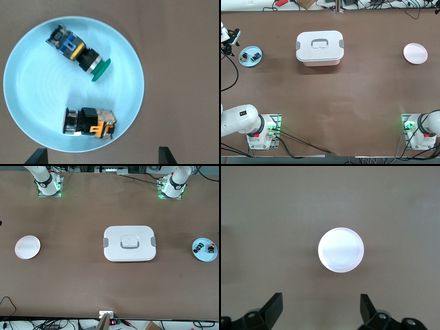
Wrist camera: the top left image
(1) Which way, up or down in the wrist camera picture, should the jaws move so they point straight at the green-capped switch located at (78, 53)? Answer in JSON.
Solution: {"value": "up"}
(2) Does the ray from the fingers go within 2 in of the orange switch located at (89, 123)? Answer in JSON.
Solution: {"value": true}
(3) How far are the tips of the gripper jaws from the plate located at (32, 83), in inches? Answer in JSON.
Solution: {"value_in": 6.0}
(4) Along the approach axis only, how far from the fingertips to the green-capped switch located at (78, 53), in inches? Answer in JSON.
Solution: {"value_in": 2.7}
